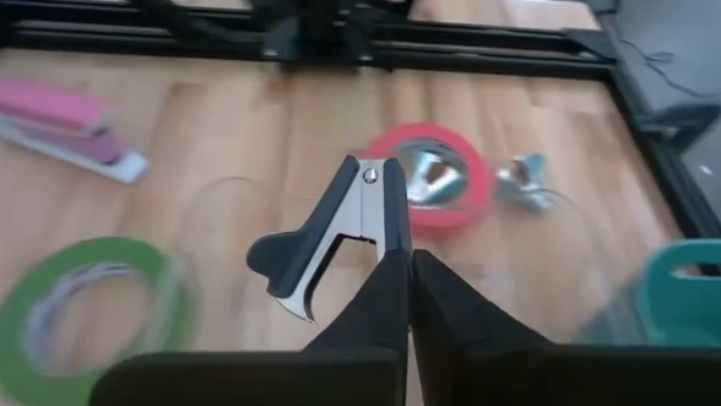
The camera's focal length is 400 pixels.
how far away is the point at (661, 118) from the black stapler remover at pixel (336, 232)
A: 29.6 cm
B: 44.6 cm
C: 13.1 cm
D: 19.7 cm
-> B
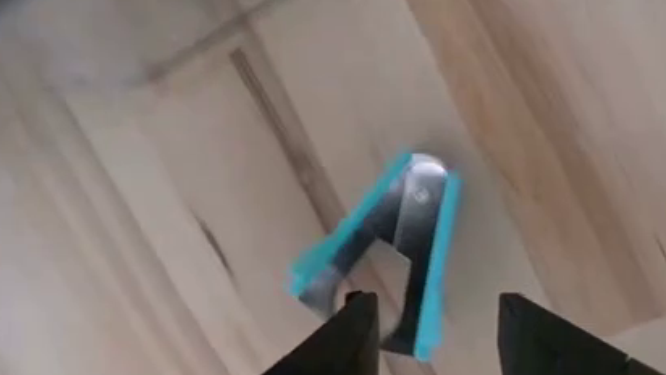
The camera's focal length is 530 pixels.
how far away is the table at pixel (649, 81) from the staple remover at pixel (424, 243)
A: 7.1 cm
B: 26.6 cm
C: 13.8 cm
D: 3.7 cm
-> A
